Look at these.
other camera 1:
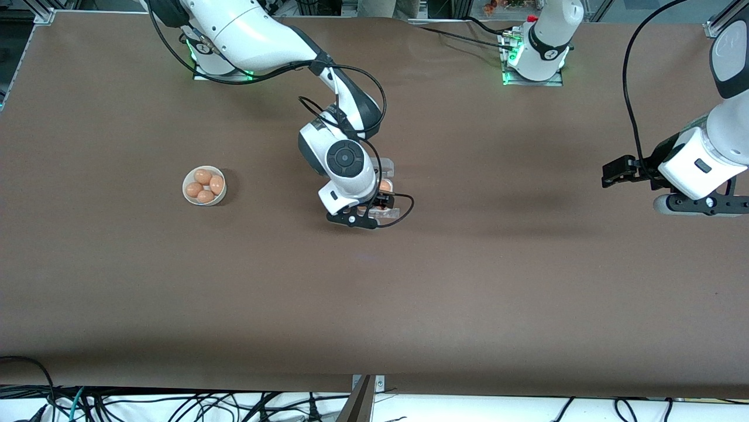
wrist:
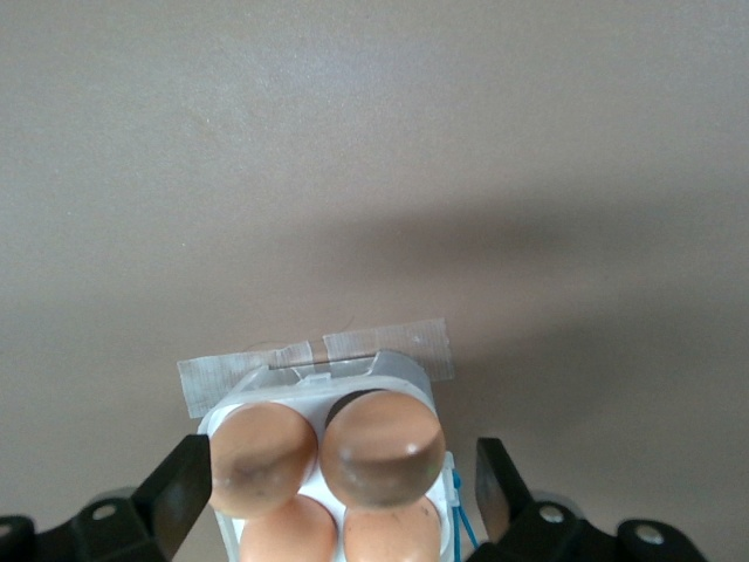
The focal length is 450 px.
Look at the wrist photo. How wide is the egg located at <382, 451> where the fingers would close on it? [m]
0.046 metres.
